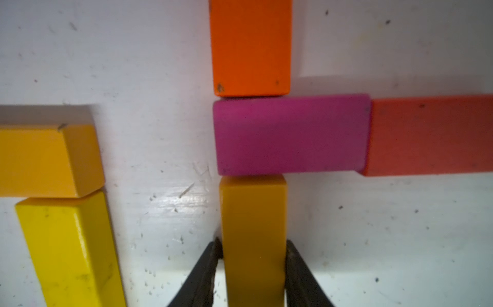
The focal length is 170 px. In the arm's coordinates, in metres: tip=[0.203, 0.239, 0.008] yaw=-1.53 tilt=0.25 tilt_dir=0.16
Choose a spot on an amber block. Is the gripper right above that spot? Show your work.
Amber block: at (253, 212)
Going straight down, the gripper lands at: (246, 250)
Error right in the image ≈ 0.003 m
Error up in the image ≈ 0.031 m
Image right, in the arm's axes = (cos(yaw), sin(yaw)) = (cos(-1.53), sin(-1.53)) = (0.041, -0.999)
Image up, in the arm's axes = (-sin(yaw), cos(yaw)) = (0.999, 0.041)
Move = error right * image right + error up * image up = 0.003 * (0.041, -0.999) + 0.031 * (0.999, 0.041) = (0.031, -0.002) m
New position = tip + move = (0.203, 0.239) + (0.031, -0.002) = (0.234, 0.237) m
Length of the move = sqrt(0.031^2 + (-0.002)^2) = 0.031 m
Lined up (within 0.02 m)? 0.031 >= 0.02, so no
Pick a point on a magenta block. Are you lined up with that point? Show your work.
Magenta block: at (291, 135)
Going straight down, the gripper lands at: (246, 250)
Error right in the image ≈ 0.018 m
Error up in the image ≈ 0.062 m
Image right, in the arm's axes = (cos(yaw), sin(yaw)) = (cos(-1.53), sin(-1.53)) = (0.041, -0.999)
Image up, in the arm's axes = (-sin(yaw), cos(yaw)) = (0.999, 0.041)
Move = error right * image right + error up * image up = 0.018 * (0.041, -0.999) + 0.062 * (0.999, 0.041) = (0.063, -0.015) m
New position = tip + move = (0.203, 0.239) + (0.063, -0.015) = (0.266, 0.224) m
Length of the move = sqrt(0.063^2 + (-0.015)^2) = 0.065 m
Lined up (within 0.02 m)? 0.065 >= 0.02, so no
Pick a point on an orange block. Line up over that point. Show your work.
Orange block: at (250, 47)
Going straight down, the gripper lands at: (246, 250)
Error right in the image ≈ 0.001 m
Error up in the image ≈ 0.091 m
Image right, in the arm's axes = (cos(yaw), sin(yaw)) = (cos(-1.53), sin(-1.53)) = (0.041, -0.999)
Image up, in the arm's axes = (-sin(yaw), cos(yaw)) = (0.999, 0.041)
Move = error right * image right + error up * image up = 0.001 * (0.041, -0.999) + 0.091 * (0.999, 0.041) = (0.091, 0.003) m
New position = tip + move = (0.203, 0.239) + (0.091, 0.003) = (0.294, 0.242) m
Length of the move = sqrt(0.091^2 + 0.003^2) = 0.091 m
Lined up before moving (within 0.02 m)? 0.091 >= 0.02, so no
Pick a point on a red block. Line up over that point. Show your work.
Red block: at (432, 135)
Going straight down, the gripper lands at: (246, 250)
Error right in the image ≈ 0.072 m
Error up in the image ≈ 0.062 m
Image right, in the arm's axes = (cos(yaw), sin(yaw)) = (cos(-1.53), sin(-1.53)) = (0.041, -0.999)
Image up, in the arm's axes = (-sin(yaw), cos(yaw)) = (0.999, 0.041)
Move = error right * image right + error up * image up = 0.072 * (0.041, -0.999) + 0.062 * (0.999, 0.041) = (0.065, -0.069) m
New position = tip + move = (0.203, 0.239) + (0.065, -0.069) = (0.268, 0.170) m
Length of the move = sqrt(0.065^2 + (-0.069)^2) = 0.095 m
Lined up before moving (within 0.02 m)? 0.095 >= 0.02, so no
